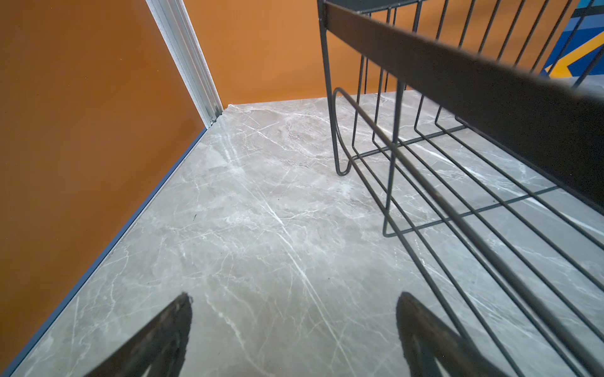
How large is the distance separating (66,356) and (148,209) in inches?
5.70

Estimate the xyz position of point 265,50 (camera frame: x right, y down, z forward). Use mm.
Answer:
(-54, -240, 401)

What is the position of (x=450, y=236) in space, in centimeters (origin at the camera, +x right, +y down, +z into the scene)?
(13.7, 4.2, 18.4)

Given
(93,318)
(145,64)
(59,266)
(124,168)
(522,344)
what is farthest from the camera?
(145,64)

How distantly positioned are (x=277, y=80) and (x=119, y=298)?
15.87 inches

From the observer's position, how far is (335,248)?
19.3 cm

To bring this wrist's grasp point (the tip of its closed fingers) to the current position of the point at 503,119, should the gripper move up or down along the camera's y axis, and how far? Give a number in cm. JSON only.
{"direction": "up", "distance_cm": 6.6}

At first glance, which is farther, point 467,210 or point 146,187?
point 146,187

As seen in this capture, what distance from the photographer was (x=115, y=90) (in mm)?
303

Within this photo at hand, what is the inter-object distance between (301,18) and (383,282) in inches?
15.46

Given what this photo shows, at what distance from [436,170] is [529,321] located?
0.463 feet

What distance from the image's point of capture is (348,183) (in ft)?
0.806

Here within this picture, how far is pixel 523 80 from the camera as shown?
4.7cm

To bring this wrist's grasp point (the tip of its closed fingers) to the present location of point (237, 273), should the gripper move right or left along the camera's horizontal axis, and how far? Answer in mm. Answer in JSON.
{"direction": "left", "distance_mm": 51}

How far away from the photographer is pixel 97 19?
0.279 meters

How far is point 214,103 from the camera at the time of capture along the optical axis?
473 mm

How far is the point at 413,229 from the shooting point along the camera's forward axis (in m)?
0.194

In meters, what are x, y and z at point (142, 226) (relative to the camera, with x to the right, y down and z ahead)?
(-0.183, 0.046, 0.254)

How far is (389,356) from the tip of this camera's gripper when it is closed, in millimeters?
92

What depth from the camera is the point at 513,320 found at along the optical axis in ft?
0.459

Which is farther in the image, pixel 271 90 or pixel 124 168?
pixel 271 90

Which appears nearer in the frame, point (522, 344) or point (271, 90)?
point (522, 344)

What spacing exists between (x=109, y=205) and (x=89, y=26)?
0.220 m

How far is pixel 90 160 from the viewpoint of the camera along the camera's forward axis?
274mm

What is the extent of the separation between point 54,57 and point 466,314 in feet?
1.490

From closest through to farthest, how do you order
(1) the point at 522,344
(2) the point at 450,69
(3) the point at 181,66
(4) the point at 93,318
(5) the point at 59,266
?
(2) the point at 450,69
(1) the point at 522,344
(4) the point at 93,318
(5) the point at 59,266
(3) the point at 181,66

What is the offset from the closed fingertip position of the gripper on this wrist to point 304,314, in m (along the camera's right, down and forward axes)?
(0.008, 0.042, 0.067)
